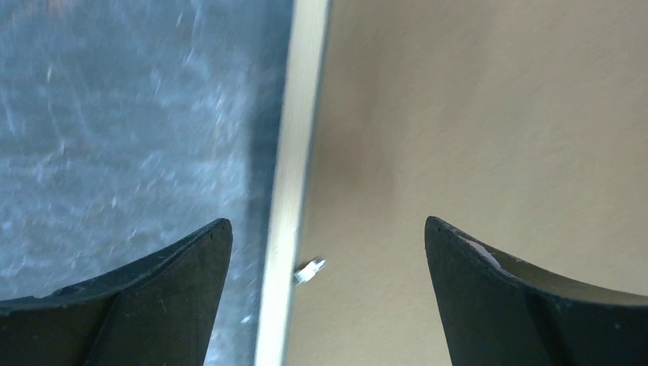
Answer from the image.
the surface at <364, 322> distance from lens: 22cm
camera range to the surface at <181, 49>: 17cm
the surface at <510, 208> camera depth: 20cm
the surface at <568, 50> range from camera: 18cm
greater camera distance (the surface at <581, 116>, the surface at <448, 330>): The surface at <581, 116>
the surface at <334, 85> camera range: 18cm
